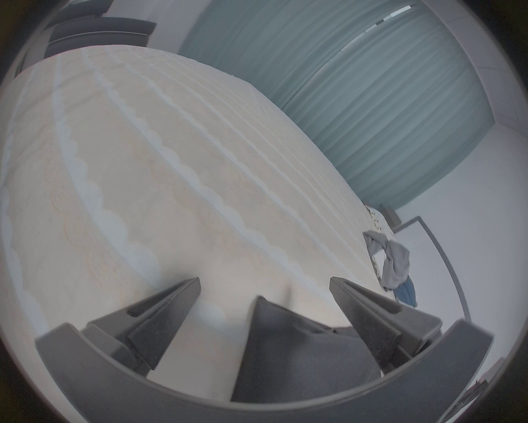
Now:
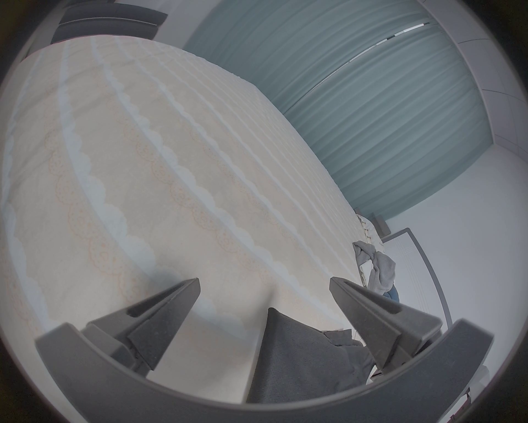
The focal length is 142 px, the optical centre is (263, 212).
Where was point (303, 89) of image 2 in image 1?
[299, 83]
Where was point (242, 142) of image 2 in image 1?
[234, 128]
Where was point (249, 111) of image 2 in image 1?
[242, 103]
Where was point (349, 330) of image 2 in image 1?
hidden
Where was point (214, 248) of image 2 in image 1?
[195, 227]
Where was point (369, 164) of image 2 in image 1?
[373, 153]
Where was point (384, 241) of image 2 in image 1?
[395, 232]
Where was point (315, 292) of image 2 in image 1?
[323, 282]
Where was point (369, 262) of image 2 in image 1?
[381, 251]
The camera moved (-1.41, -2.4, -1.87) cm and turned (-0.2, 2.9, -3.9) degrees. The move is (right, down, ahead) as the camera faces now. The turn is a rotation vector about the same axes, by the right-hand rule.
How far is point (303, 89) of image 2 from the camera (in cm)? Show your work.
In image 1: (299, 83)
Lens distortion: too large to triangulate
Depth by eye ≈ 104.1 cm
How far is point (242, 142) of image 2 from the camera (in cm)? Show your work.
In image 1: (234, 128)
Lens distortion: too large to triangulate
Depth by eye ≈ 24.4 cm
